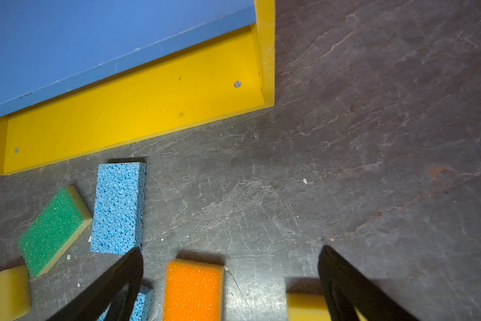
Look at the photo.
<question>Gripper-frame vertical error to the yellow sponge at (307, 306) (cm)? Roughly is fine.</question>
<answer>down by 12</answer>
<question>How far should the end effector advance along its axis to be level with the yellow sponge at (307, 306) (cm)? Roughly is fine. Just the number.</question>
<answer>3</answer>
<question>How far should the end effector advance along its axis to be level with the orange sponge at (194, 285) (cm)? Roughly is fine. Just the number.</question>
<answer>6</answer>
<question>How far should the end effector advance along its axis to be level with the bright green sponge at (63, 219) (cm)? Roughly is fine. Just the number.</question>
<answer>15</answer>
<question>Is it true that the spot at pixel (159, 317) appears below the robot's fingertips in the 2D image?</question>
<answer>yes</answer>
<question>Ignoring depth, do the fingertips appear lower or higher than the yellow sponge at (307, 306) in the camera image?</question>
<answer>higher</answer>
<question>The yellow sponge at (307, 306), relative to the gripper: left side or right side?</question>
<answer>right</answer>
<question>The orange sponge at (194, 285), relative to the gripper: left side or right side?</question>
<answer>left</answer>
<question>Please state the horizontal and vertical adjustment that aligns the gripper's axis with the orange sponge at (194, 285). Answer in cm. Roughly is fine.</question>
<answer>left by 4, then down by 13</answer>
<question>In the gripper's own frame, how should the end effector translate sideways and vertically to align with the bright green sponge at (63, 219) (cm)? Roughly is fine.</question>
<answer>left by 25, then down by 12</answer>
